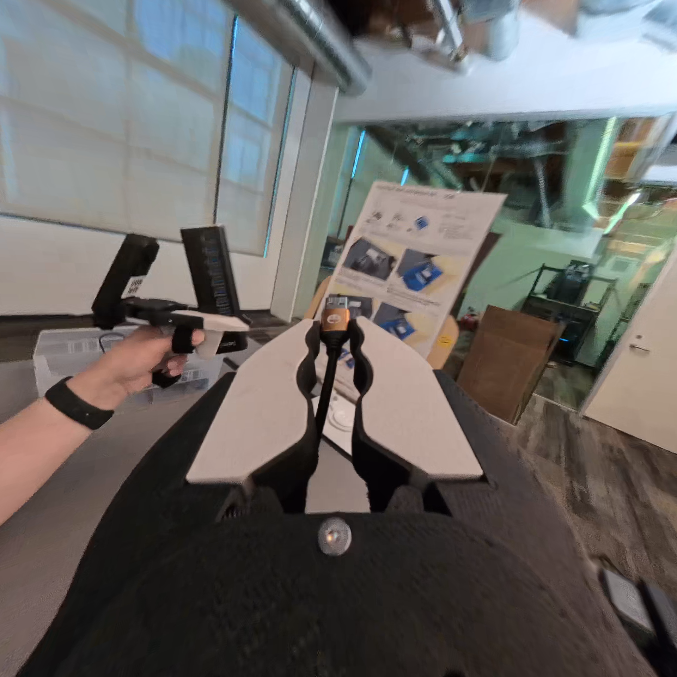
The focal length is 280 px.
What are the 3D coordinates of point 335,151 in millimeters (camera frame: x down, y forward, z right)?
(-2266, 3441, -36)

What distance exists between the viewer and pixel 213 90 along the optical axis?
103.73 inches

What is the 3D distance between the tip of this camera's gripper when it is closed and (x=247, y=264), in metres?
3.65

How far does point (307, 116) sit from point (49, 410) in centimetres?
399.8

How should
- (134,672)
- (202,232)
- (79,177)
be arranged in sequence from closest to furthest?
(134,672), (202,232), (79,177)

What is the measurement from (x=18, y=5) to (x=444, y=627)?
10.812 feet

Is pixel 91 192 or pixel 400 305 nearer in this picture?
pixel 400 305

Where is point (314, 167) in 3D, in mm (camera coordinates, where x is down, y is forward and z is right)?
(-1999, 3323, -283)

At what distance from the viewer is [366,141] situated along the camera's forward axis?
4.34m

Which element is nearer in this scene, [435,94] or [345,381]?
[345,381]

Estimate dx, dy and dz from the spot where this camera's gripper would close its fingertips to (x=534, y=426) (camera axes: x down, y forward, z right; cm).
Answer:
(83.4, 252.5, 184.6)

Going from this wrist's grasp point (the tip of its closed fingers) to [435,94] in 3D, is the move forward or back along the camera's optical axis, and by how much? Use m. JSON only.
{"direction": "forward", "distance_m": 2.422}

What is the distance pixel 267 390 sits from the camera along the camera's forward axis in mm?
87

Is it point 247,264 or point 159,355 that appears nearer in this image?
point 159,355

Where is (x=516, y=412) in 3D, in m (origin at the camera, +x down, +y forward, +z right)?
(0.655, 2.520, 1.575)

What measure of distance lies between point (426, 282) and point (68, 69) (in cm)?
301.5

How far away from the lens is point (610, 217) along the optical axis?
4555 millimetres

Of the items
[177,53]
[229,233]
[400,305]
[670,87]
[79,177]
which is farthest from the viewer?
[229,233]

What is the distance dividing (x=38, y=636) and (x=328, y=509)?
0.34m

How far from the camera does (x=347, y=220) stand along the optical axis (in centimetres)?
469.8

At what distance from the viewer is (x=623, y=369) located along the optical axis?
2999 millimetres

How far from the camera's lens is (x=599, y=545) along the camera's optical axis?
4.857 feet

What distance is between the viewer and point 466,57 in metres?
2.27

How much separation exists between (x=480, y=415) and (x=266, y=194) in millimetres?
3897

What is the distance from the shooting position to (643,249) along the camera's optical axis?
3.59 meters

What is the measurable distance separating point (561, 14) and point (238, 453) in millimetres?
3438

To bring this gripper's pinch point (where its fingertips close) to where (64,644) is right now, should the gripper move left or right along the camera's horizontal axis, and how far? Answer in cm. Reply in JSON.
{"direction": "left", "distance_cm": 3.9}
